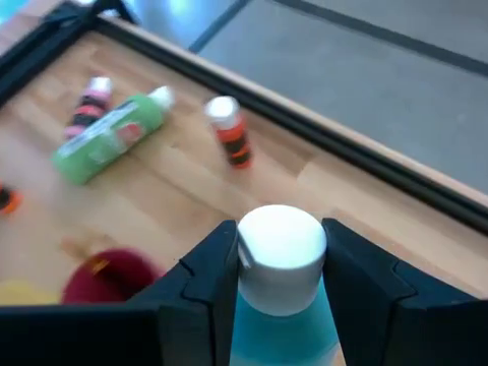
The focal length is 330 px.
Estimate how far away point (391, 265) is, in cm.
7.4
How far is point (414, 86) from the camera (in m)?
1.428
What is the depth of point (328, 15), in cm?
169.4
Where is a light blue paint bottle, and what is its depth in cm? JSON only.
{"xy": [284, 326], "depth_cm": 10.1}
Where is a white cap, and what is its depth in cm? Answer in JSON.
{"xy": [282, 249], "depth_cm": 9.2}
